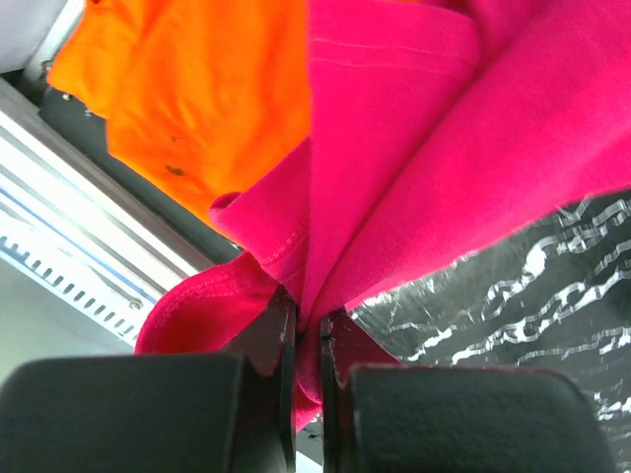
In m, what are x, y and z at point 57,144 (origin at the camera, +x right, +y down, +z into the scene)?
(-0.194, -0.072, 0.284)

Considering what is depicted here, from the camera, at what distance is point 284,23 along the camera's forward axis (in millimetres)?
206

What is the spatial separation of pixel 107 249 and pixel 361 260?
26.8cm

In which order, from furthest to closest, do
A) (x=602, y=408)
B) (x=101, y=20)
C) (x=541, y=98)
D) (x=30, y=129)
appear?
1. (x=602, y=408)
2. (x=30, y=129)
3. (x=101, y=20)
4. (x=541, y=98)

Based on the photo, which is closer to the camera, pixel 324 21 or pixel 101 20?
pixel 324 21

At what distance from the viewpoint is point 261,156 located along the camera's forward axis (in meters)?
0.24

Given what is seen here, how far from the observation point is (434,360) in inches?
14.41

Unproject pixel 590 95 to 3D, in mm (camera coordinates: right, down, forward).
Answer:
(116, -62, 162)

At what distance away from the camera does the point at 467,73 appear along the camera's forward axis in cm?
18.3

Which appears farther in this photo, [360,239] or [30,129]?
[30,129]

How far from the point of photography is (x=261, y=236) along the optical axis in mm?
140

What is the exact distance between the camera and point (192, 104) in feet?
0.76

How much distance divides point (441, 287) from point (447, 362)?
0.09m

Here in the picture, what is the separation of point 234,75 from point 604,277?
0.31 metres

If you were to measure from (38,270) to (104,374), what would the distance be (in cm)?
38.4

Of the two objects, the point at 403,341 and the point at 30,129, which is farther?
the point at 403,341

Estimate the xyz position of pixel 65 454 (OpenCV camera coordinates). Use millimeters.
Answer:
(-21, 18, 31)

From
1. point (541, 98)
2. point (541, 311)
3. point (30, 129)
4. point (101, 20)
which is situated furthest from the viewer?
point (541, 311)

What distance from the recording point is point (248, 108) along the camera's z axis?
23.2cm

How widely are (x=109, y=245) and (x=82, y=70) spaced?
14.7 centimetres

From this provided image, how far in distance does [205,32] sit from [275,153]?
7.8 centimetres

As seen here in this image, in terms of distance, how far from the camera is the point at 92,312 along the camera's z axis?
364mm

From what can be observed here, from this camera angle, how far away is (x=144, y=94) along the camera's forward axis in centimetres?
22.6
